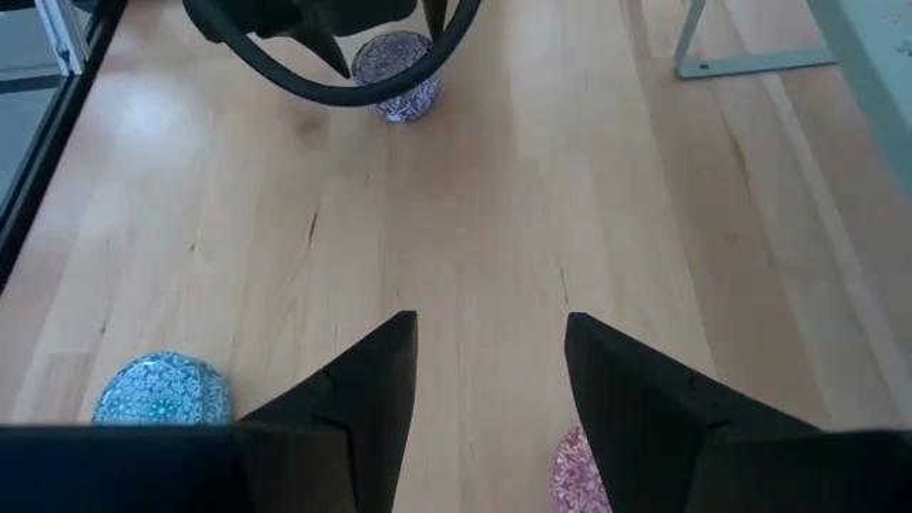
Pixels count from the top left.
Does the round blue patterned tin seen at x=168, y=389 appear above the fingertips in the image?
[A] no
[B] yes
[A] no
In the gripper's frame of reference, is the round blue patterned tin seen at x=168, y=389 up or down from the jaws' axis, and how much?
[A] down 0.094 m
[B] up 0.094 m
[A] down 0.094 m
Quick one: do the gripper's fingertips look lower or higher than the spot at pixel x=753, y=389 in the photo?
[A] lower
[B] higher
[B] higher
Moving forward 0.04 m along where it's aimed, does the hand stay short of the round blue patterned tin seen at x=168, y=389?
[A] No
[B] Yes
[B] Yes
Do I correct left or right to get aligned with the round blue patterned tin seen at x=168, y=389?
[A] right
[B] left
[B] left
